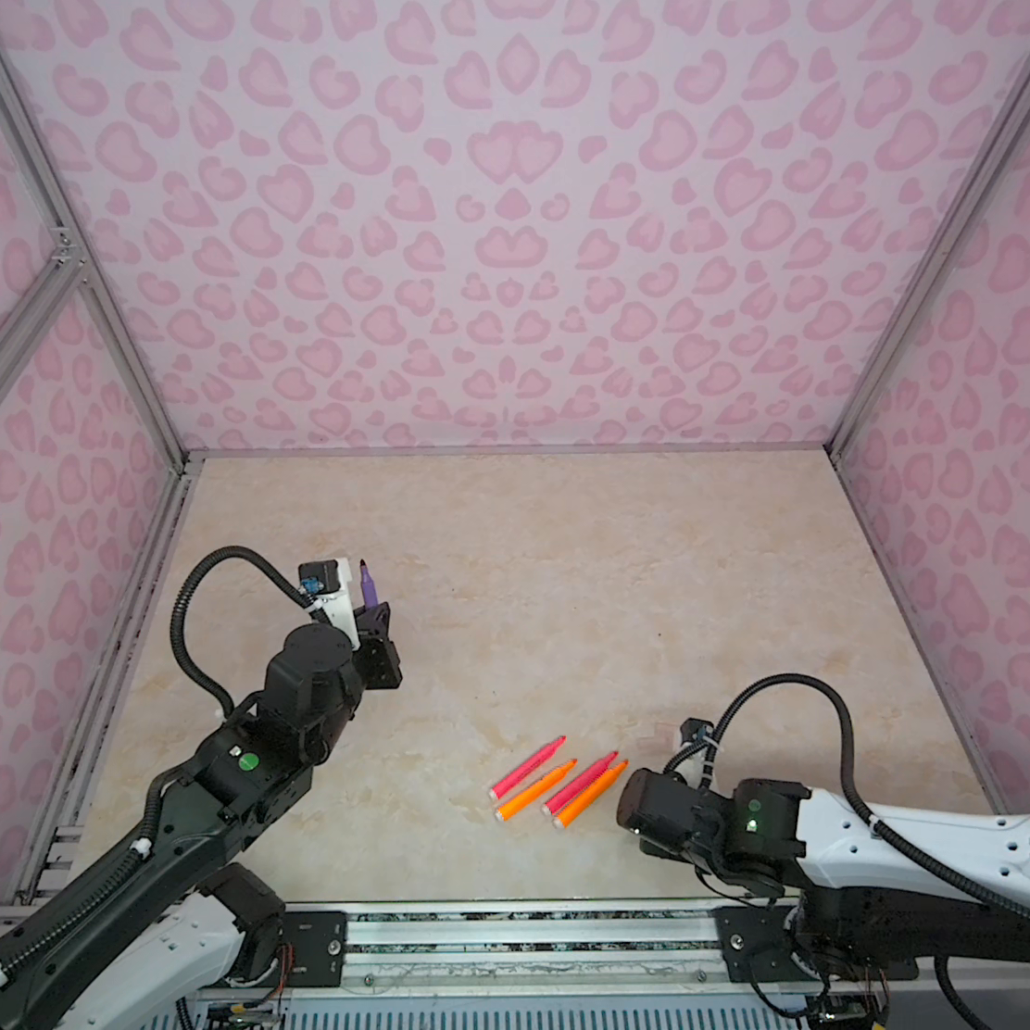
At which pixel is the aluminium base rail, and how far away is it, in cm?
(440, 968), 73.9 cm
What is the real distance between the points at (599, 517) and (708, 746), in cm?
46.5
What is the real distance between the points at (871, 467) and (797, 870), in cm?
85.1
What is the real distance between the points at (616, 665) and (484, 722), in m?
0.203
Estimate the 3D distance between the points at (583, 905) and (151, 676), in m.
0.638
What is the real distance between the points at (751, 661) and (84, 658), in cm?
95.3
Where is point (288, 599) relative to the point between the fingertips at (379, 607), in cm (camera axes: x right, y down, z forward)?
-6.4, -2.7, -14.5
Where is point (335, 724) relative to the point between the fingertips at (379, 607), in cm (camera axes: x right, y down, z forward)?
-1.7, 8.2, -16.3
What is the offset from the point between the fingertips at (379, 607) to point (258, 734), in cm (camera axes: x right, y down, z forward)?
-7.9, 8.4, -18.4
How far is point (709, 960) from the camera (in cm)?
74.3
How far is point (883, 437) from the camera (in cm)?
115.3
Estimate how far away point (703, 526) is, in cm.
112.4
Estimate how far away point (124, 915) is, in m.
0.463
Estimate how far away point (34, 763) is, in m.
0.889
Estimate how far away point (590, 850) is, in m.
0.820
